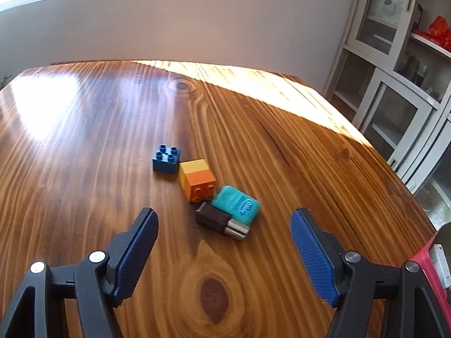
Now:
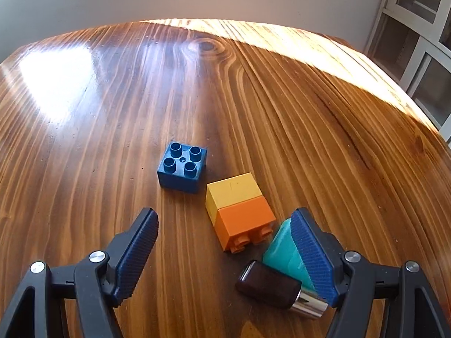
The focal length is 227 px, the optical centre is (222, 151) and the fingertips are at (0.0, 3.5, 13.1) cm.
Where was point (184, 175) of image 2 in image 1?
[167, 161]
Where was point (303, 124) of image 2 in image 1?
[244, 139]
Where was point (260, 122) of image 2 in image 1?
[215, 138]
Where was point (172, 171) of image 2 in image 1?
[160, 159]
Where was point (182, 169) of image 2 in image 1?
[166, 158]
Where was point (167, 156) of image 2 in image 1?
[157, 152]
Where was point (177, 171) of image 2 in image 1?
[163, 159]
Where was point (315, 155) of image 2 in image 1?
[249, 158]
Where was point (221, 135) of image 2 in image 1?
[189, 145]
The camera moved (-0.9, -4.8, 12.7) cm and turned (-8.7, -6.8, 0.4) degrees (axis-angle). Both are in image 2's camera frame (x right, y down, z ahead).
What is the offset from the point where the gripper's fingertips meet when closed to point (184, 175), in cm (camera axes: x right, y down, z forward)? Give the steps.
In image 1: (167, 161)
Lens distortion: small
Corrected for the turn = (167, 161) rotated by (8.7, 6.8, -0.4) degrees = (195, 127)
Disparity in y = 127 - 175 = -48 px
Pixels from centre = 127 - 151 = -24 px
Depth = (focal length * move down - pixels from centre * move ahead) / disparity = (227 * (-4.8) - (-24) * 12.7) / (-48) = (-1089.6 - (-304.8)) / (-48) = -784.8 / (-48) = 16.3 cm
Right of the camera = (x - centre x) * depth / focal length = (184 - 222) * 16.3 / 227 = -2.7 cm
Down from the camera = (y - centre y) * depth / focal length = (175 - 151) * 16.3 / 227 = 1.7 cm
From the fingertips = (right, down, depth) - fingertips = (-2.7, 1.7, 16.3) - (0.0, 3.5, 13.1) = (-2.7, -1.8, 3.2) cm
Would the fingertips close on that exact spot? no
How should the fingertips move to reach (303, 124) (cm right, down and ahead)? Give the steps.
In image 1: (244, 139)
Lens distortion: too large to triangulate
Estimated depth ~ 24.4 cm
Right of the camera ~ 9.1 cm
Down from the camera ~ -3.1 cm
From the fingertips = (right, down, depth) - fingertips = (9.1, -3.1, 24.4) - (0.0, 3.5, 13.1) = (9.1, -6.6, 11.3) cm
Would the fingertips close on that exact spot? no
